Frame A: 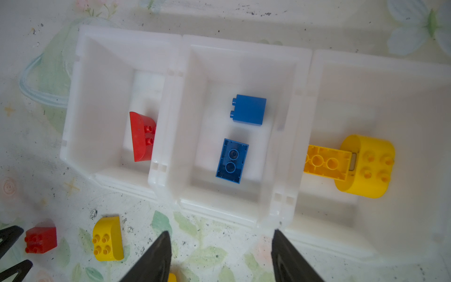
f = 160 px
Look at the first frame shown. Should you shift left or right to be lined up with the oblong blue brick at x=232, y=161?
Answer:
right
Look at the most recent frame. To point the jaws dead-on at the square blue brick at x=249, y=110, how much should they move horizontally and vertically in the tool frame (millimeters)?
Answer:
right by 38 millimetres, up by 38 millimetres
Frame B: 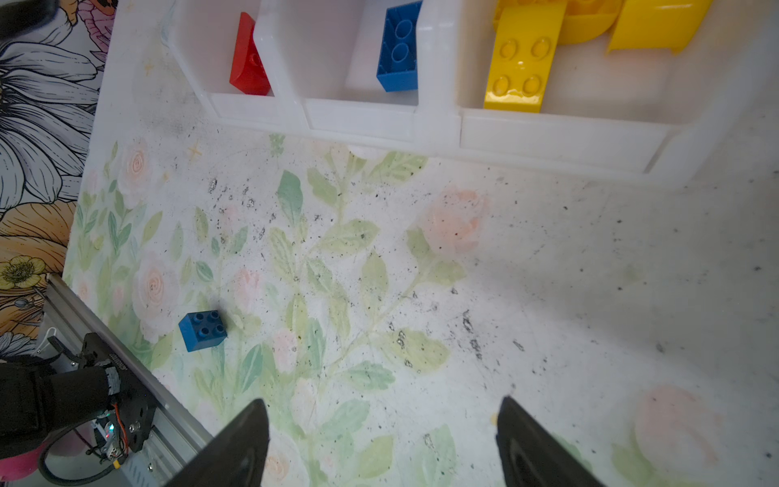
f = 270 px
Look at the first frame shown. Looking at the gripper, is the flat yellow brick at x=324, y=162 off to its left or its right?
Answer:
right
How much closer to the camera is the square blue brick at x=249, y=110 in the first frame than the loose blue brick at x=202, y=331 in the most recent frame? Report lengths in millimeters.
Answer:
75 millimetres
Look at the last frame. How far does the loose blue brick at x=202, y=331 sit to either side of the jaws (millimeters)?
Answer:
left by 180 millimetres
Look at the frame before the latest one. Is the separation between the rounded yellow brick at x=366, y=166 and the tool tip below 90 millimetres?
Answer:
no
